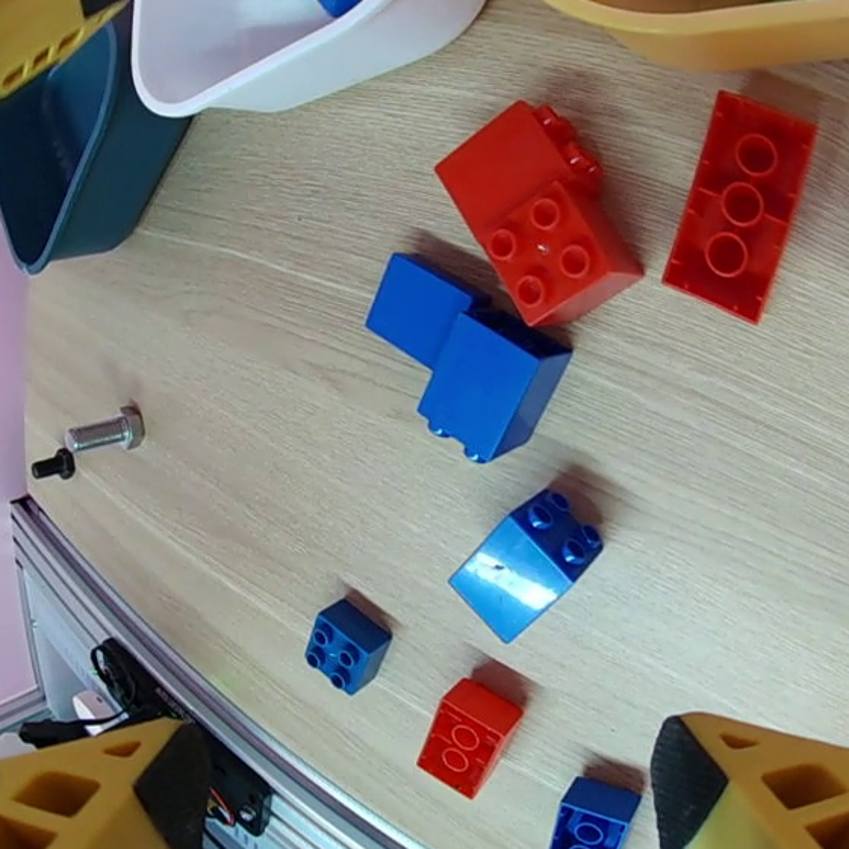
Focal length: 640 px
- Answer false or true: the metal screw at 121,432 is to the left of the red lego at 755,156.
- True
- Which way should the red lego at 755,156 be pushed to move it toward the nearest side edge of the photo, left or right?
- Right
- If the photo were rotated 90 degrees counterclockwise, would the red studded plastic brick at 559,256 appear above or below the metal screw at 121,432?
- Above
